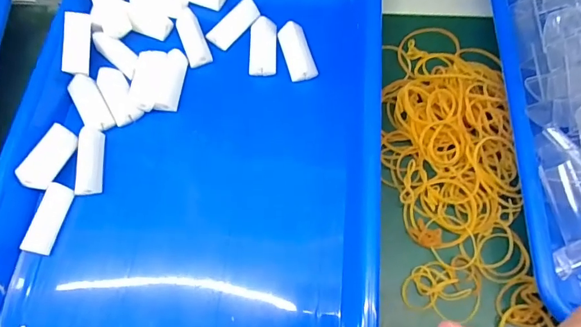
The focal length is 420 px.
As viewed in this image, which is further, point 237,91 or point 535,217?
point 237,91

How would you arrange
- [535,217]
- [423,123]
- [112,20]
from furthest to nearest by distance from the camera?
[112,20] → [423,123] → [535,217]

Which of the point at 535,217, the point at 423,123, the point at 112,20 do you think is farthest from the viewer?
the point at 112,20

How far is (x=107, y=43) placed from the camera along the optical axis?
0.33 meters

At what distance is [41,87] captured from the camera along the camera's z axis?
0.30 metres

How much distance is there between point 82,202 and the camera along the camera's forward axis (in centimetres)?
28.7

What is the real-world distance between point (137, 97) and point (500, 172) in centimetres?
26.6

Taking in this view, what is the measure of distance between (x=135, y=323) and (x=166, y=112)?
148 mm

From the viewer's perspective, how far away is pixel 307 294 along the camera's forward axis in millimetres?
262

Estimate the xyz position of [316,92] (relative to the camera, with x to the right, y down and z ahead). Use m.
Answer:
(0.019, -0.053, 0.313)

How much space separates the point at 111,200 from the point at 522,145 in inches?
10.98

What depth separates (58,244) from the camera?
0.907ft

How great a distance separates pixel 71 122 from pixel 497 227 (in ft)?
1.02

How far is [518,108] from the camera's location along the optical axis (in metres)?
0.28

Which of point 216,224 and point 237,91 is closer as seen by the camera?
point 216,224

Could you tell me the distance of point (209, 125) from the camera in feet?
1.02

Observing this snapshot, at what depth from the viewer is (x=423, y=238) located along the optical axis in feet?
0.90

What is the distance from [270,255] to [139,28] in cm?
20.8

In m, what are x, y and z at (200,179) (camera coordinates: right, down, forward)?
(-0.064, 0.011, 0.297)

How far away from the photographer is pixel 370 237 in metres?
0.25

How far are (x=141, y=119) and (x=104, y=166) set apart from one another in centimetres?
4.3

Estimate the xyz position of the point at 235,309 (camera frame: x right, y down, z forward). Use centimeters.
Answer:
(-3.4, 9.1, 25.9)

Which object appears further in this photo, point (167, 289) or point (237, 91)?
point (237, 91)
